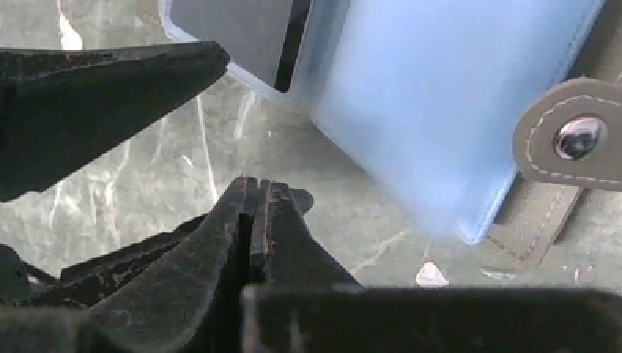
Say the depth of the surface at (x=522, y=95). About 15.4 centimetres.
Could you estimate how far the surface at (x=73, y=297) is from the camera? About 13.4 centimetres.
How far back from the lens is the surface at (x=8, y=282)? About 17.9 centimetres.
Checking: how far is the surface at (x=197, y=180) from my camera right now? About 26.0 centimetres.
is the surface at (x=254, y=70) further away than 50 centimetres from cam No.
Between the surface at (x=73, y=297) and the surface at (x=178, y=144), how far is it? About 13.1 centimetres.
